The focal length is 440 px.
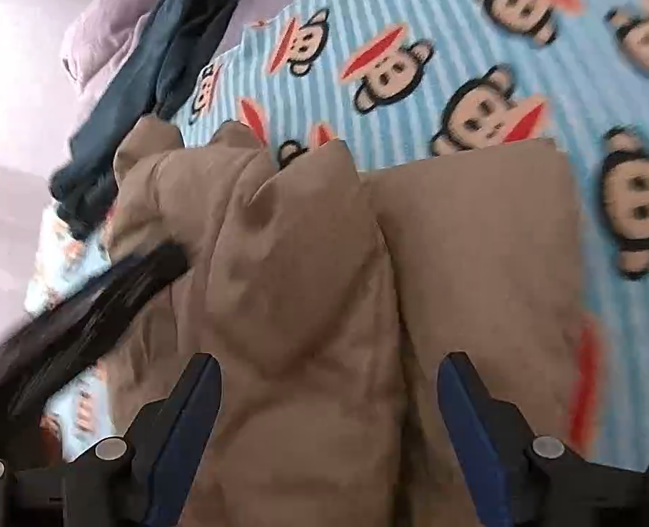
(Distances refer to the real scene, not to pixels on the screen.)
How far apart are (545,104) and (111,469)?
279 mm

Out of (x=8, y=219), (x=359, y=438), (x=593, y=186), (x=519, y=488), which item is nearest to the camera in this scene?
(x=519, y=488)

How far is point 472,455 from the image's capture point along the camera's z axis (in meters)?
0.086

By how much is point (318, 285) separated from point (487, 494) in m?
0.099

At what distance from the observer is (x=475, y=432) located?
0.086 meters

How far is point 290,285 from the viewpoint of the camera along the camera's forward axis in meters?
0.157

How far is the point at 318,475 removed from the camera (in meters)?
0.147

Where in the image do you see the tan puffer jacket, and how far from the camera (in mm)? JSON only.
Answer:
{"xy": [340, 306], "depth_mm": 161}

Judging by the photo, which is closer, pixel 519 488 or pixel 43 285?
pixel 519 488

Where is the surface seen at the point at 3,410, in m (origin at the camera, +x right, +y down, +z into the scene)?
(-0.105, 0.049, 0.110)

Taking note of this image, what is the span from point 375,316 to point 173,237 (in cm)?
10.8

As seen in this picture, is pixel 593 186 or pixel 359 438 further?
pixel 593 186

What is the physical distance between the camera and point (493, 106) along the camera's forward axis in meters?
0.257

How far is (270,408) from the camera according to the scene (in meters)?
0.161

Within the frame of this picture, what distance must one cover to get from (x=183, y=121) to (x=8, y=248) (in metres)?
1.227

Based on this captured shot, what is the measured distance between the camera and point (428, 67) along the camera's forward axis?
29.8 cm

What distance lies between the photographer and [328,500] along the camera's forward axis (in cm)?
14.3

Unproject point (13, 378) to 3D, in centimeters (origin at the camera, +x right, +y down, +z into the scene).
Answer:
(-10.2, 3.9, 11.4)
